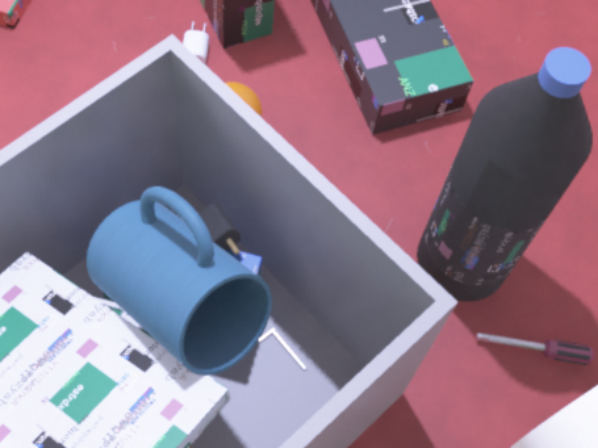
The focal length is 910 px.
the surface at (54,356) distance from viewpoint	62 cm.
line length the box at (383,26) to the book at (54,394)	52 cm.
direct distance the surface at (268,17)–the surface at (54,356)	48 cm.
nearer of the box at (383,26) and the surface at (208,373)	The surface at (208,373).
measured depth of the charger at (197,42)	94 cm.
